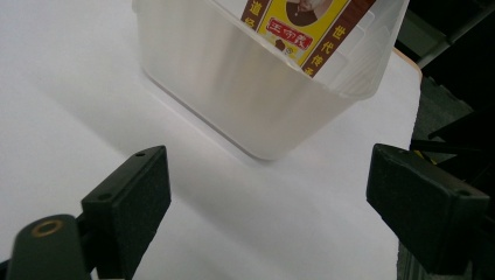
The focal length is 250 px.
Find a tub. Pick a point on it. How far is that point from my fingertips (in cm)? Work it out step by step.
Where the fingertips would meet: pixel (267, 154), depth ≈ 11.2 cm
Tub: pixel (234, 76), depth ≈ 13.3 cm
Ahead = object depth - fingertip depth = 13.3 - 11.2 = 2.1 cm
Right of the fingertips ≈ -1.6 cm
Down from the fingertips ≈ -4.0 cm
Distance = √(ahead² + right² + down²) = √(2.1² + (-1.6)² + (-4.0)²) = 4.8 cm
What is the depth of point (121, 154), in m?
0.157
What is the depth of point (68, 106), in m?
0.158
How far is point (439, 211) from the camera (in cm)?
6.4
